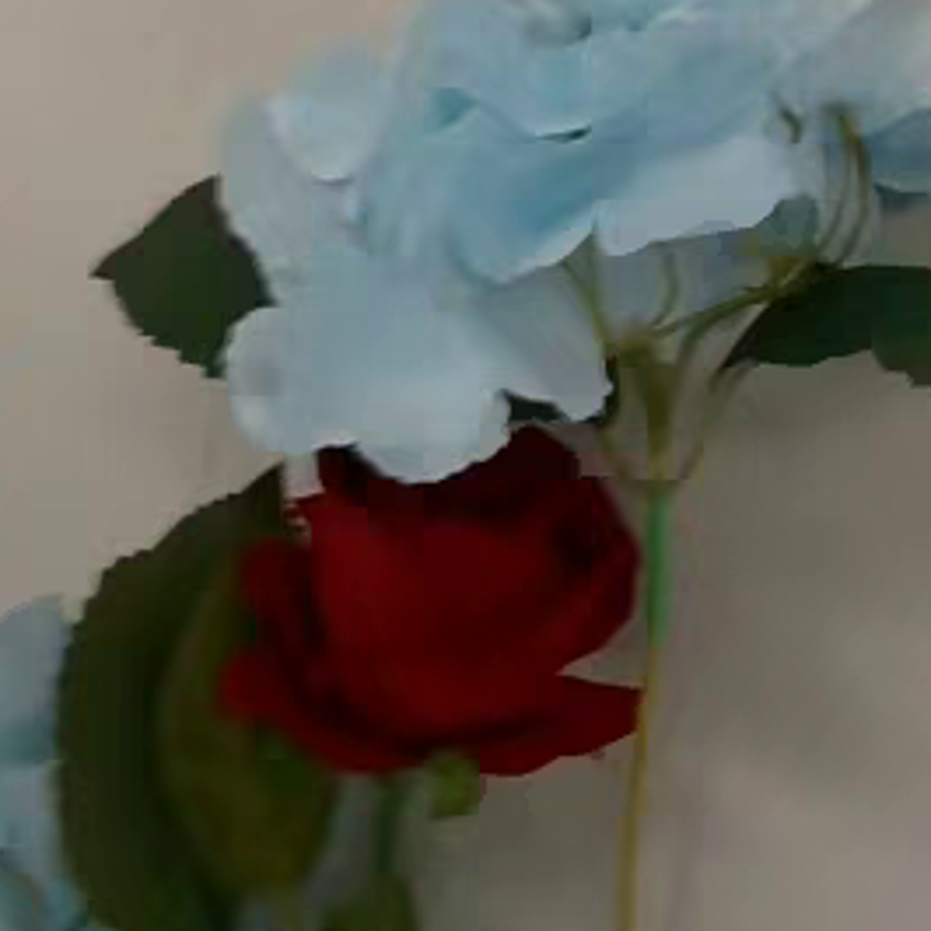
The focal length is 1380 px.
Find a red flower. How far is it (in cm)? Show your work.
Pixel: (474, 614)
Opposite edges: (246, 602), (631, 602)
Apparent size = 631 - 246 = 385 px
Actual size ~ 7.9 cm
Depth = focal length * actual size / apparent size = 1380 * 7.9 / 385 = 28.3 cm
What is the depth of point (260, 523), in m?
0.306
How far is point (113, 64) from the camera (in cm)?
41.1
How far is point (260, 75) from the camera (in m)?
0.384
